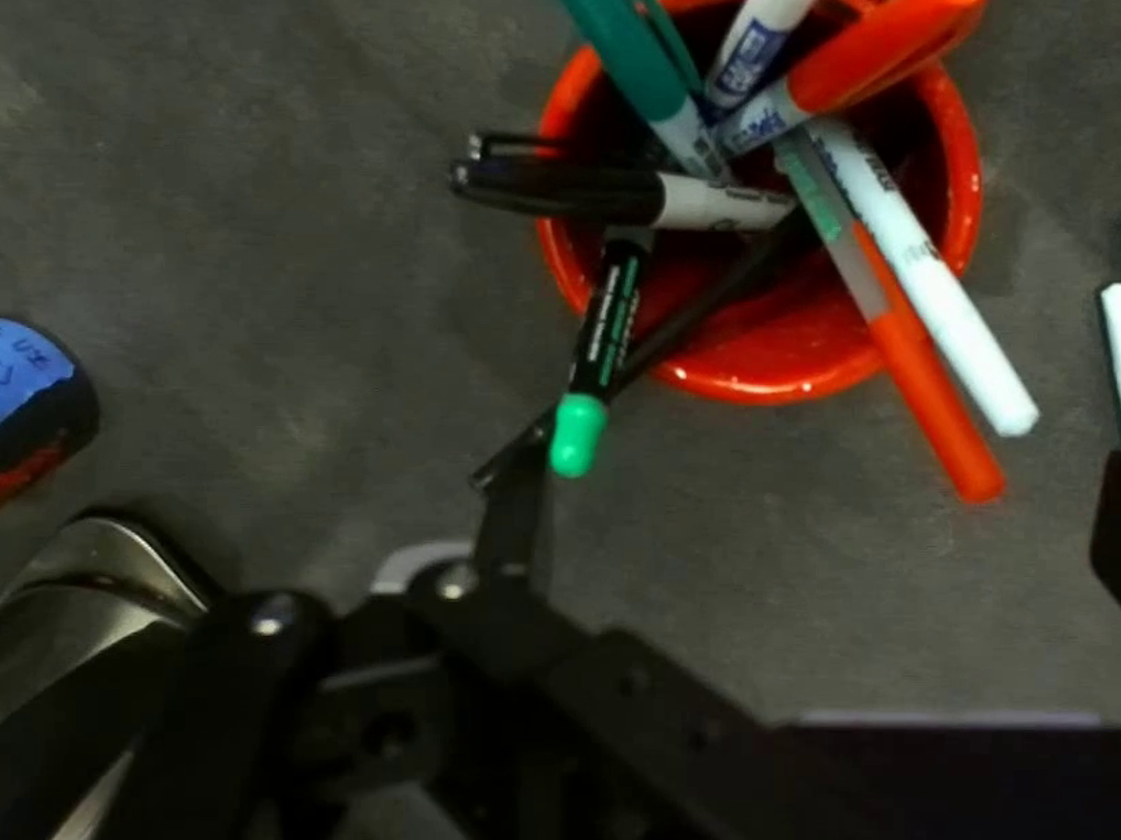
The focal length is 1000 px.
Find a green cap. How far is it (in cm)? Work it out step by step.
Pixel: (579, 425)
Edges: (561, 475), (588, 397)
Span in pixels = √((588 - 561)² + (475 - 397)²) = 83 px
Physical span ≈ 1.6 cm
Depth = focal length × physical span / span in pixels = 1000 × 1.6 / 83 = 19.3 cm
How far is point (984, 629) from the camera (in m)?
0.337
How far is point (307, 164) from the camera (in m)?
0.318
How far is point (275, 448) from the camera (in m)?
0.376
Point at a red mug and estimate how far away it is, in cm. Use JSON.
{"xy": [779, 350], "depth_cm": 23.1}
